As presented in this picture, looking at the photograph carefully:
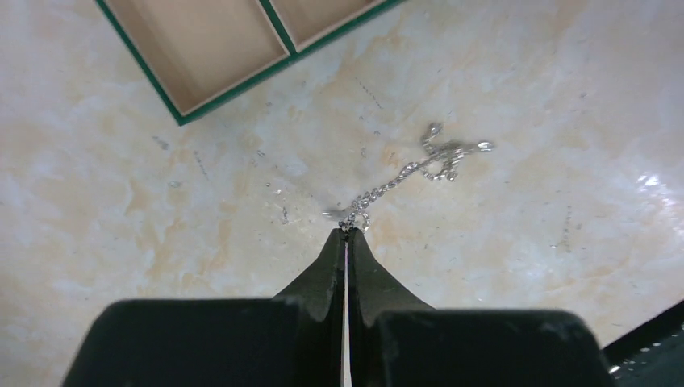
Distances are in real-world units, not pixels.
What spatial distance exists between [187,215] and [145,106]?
0.068 meters

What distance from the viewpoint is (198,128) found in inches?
7.70

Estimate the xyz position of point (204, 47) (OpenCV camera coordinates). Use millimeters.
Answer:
(-72, -73, 174)

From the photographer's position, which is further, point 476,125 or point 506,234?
point 506,234

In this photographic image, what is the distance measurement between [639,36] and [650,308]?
17.4 cm

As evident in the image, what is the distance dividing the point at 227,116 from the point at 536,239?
0.648 ft

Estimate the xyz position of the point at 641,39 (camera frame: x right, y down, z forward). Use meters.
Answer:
(0.145, -0.076, 0.170)

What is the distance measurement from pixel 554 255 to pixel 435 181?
0.302 ft

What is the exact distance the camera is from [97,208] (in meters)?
0.217

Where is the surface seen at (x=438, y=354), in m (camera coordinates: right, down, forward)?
(0.008, 0.014, 0.030)

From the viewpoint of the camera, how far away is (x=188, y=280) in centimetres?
23.5

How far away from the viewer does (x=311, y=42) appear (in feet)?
0.505

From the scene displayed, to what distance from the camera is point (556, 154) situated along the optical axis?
193mm

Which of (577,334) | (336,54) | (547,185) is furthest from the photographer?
(547,185)

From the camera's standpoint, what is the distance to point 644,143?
0.618 feet

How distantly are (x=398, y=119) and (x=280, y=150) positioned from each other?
69 mm

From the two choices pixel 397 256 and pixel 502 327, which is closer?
pixel 502 327

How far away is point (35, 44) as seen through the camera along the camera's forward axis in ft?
0.597

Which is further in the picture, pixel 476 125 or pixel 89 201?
pixel 89 201

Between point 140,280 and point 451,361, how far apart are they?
0.855ft

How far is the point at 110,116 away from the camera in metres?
0.195

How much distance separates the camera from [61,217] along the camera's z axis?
221 mm

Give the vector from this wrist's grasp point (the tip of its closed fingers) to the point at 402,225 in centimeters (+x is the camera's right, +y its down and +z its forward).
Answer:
(3.4, 0.0, 6.4)

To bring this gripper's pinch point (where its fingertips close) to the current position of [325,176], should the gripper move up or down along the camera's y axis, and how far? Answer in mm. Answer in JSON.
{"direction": "up", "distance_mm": 29}

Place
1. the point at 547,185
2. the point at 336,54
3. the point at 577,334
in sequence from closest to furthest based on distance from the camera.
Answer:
the point at 577,334
the point at 336,54
the point at 547,185

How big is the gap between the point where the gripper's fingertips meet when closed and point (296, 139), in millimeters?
74

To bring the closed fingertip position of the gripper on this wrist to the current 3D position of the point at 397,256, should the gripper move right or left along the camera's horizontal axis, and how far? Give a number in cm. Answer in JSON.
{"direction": "right", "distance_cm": 3.1}
